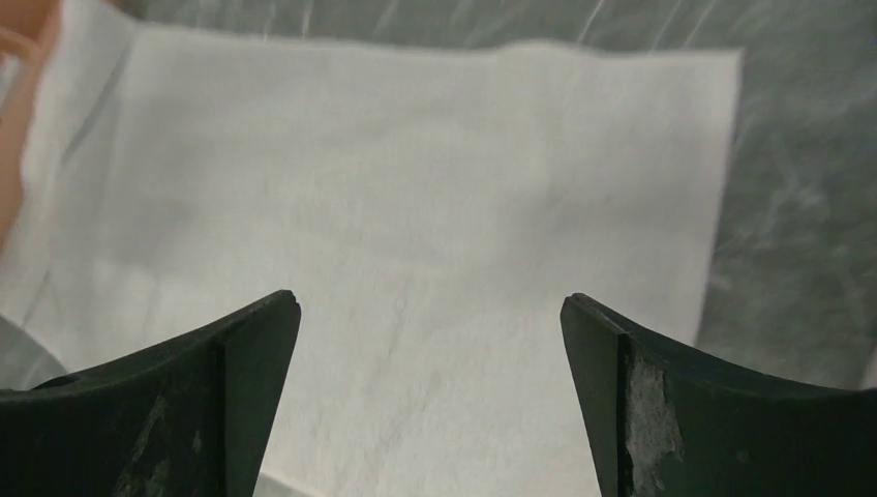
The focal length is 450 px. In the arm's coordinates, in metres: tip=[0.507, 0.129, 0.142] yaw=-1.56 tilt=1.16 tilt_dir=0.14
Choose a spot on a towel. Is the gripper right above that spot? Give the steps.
Towel: at (430, 186)
Going straight down, the gripper lands at: (498, 333)
Gap right in the image ~ -0.042 m
Gap up in the image ~ 0.096 m
Image right, in the arm's axes = (cos(yaw), sin(yaw)) = (cos(-1.56), sin(-1.56)) = (0.011, -1.000)
Image up, in the arm's axes = (-sin(yaw), cos(yaw)) = (1.000, 0.011)
Move = gap right * image right + gap up * image up = -0.042 * (0.011, -1.000) + 0.096 * (1.000, 0.011) = (0.096, 0.043) m
Goal = tip + move = (0.507, 0.129) + (0.096, 0.043) = (0.603, 0.172) m
Length of the move = sqrt(0.096**2 + 0.043**2) = 0.105 m
Lined up (within 0.02 m)? 0.105 >= 0.02, so no
